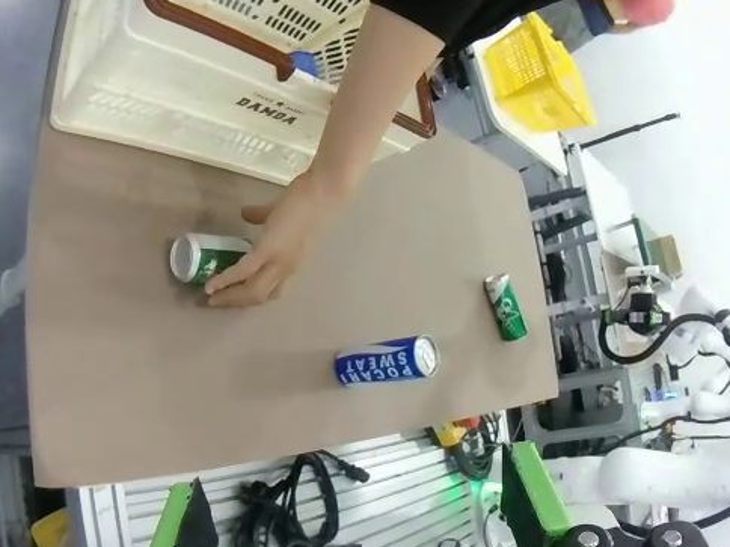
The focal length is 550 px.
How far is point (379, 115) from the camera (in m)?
0.507
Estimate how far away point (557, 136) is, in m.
1.782
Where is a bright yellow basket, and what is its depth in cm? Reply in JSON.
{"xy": [537, 79], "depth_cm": 128.0}
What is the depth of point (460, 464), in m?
1.121
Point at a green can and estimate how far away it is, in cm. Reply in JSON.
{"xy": [198, 255], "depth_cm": 53.4}
